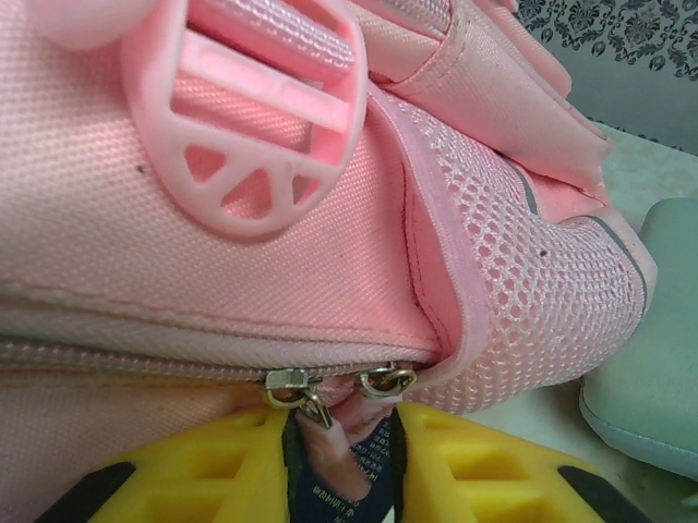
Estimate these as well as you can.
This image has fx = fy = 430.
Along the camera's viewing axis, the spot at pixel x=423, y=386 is 3.8 inches out.
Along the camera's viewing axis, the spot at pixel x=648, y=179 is 13.7 inches out.
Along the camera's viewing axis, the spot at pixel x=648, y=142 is 15.8 inches out.
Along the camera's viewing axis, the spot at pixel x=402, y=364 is 3.6 inches out.
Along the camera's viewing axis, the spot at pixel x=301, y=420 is 3.4 inches out.
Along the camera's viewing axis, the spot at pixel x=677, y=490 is 6.5 inches out.
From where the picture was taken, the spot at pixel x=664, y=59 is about 17.2 inches away.
